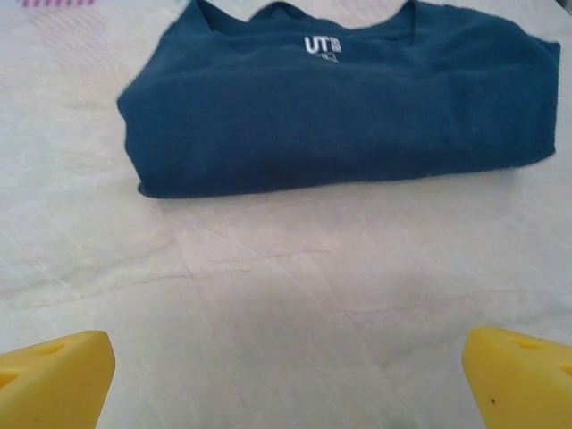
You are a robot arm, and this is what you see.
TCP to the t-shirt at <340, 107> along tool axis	11.6 centimeters
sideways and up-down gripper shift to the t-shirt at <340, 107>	right 2.7 centimeters; up 4.3 centimeters
